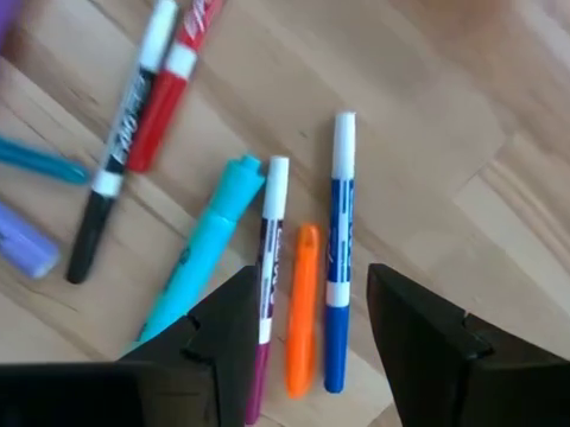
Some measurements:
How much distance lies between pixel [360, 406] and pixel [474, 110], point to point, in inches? I'd say 6.3 inches.
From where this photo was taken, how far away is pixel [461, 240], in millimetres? It's about 189 millimetres away.
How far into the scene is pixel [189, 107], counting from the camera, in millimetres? 178 millimetres or so.
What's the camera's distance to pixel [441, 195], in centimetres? 18.5 centimetres or so.
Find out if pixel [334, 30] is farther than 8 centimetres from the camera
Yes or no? Yes.
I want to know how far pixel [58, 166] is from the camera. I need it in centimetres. Around 17.5 centimetres.
